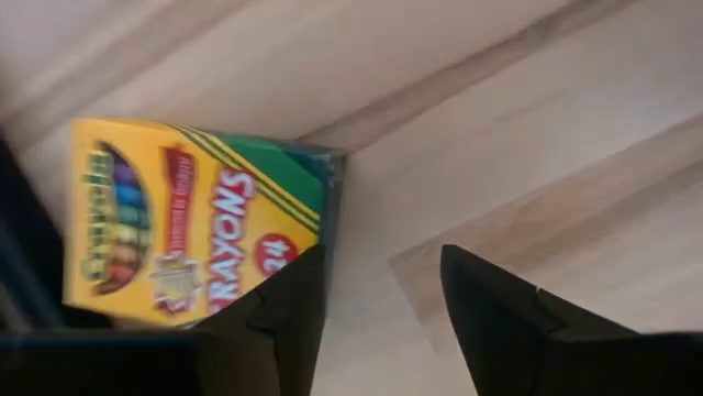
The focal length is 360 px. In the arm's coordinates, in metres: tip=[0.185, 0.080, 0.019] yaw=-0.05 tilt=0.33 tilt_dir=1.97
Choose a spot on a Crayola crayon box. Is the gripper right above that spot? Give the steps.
Crayola crayon box: pixel (201, 205)
Where the gripper would land: (392, 245)
Offset right in the picture ≈ -0.063 m
Offset up in the picture ≈ 0.017 m
Picture right, in the arm's axes = (cos(yaw), sin(yaw)) = (cos(-0.05), sin(-0.05)) = (0.999, -0.050)
Picture up, in the arm's axes = (-sin(yaw), cos(yaw)) = (0.050, 0.999)
Move = offset right * picture right + offset up * picture up = -0.063 * (0.999, -0.050) + 0.017 * (0.050, 0.999) = (-0.062, 0.020) m
Goal = tip + move = (0.185, 0.080) + (-0.062, 0.020) = (0.123, 0.100) m
Distance to move = sqrt((-0.062)^2 + 0.020^2) = 0.065 m
Lined up (within 0.02 m)? 0.065 >= 0.02, so no
